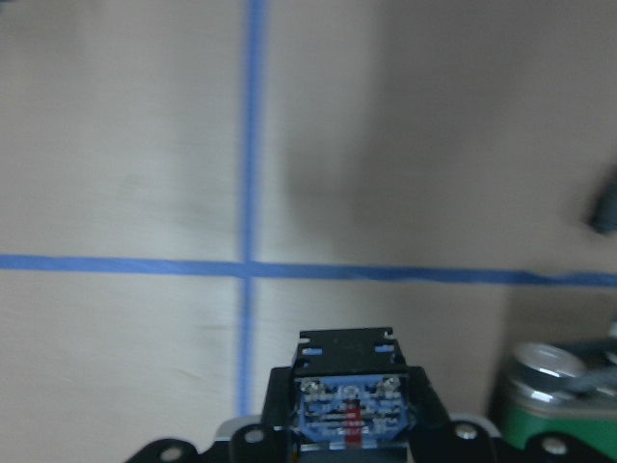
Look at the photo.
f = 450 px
**Question:** Tell me the distance from the viewpoint to the spot at column 5, row 201.
**Answer:** Approximately 24.3 cm.

**Question:** From where the camera sits, does the spot at column 448, row 364 lie nearer than the spot at column 40, row 29? Answer yes or no.
**Answer:** no

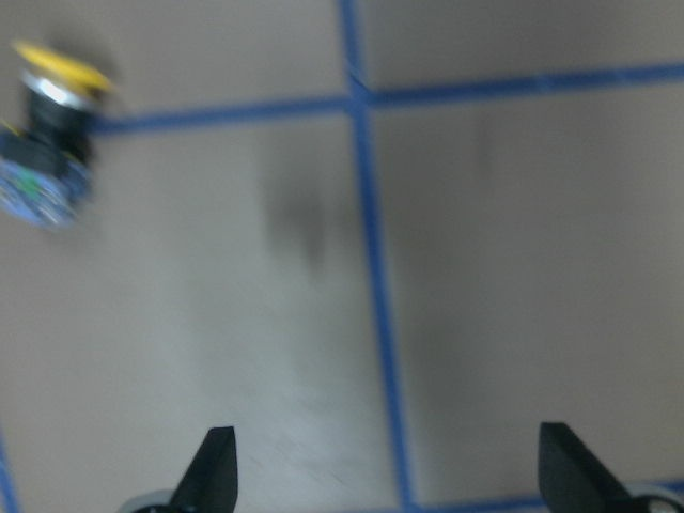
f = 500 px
**Question:** Tell me the distance from the viewpoint to the spot at column 515, row 211.
**Answer:** Approximately 27.7 cm.

